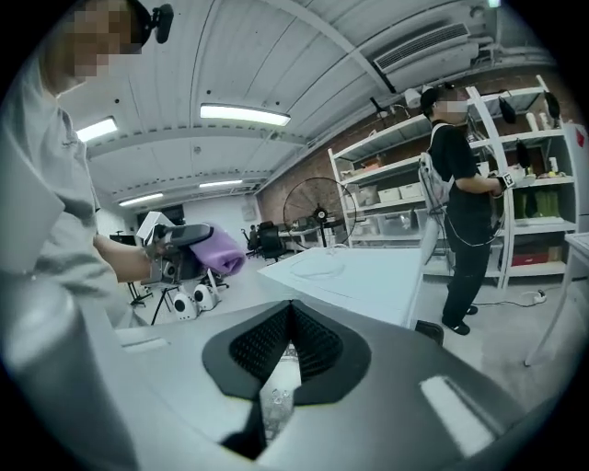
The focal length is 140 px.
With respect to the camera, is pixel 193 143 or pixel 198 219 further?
pixel 198 219

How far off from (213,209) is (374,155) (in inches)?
202.34

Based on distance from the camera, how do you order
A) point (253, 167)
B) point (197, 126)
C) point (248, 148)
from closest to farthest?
point (197, 126) < point (248, 148) < point (253, 167)

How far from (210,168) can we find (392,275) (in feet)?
13.961

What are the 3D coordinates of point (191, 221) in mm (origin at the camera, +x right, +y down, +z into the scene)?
(-3668, -438, 4399)

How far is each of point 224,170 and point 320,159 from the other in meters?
2.737

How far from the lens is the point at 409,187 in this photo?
120.8 cm

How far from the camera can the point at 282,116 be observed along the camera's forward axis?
5.142 ft

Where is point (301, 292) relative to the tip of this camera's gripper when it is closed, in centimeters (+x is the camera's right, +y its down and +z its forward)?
(2.5, 7.4, 17.3)

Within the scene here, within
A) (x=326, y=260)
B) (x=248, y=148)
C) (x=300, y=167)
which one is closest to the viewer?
(x=326, y=260)

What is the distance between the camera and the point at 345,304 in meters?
0.203

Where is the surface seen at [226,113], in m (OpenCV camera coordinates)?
(-0.782, -1.424, 1.251)

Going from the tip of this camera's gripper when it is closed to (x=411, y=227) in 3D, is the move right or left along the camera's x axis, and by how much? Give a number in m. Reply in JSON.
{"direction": "right", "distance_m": 1.353}

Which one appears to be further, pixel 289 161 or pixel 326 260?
pixel 289 161

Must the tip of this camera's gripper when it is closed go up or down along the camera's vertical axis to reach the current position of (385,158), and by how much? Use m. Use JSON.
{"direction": "up", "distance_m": 1.090}

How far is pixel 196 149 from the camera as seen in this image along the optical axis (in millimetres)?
2161

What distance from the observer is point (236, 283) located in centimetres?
278.3

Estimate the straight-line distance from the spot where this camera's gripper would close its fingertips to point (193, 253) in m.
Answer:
0.234

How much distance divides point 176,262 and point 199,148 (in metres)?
3.098

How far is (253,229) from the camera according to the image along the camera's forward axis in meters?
4.942

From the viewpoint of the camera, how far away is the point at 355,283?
0.839ft

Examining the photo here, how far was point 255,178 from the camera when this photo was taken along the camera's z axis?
429.2 cm

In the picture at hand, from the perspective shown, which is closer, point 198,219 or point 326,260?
point 326,260

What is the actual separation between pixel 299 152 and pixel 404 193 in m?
2.750

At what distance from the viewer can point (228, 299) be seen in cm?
213.3

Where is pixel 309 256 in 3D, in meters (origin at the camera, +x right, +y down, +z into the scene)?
(0.064, 0.087, 0.521)

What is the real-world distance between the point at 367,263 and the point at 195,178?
14.733 feet
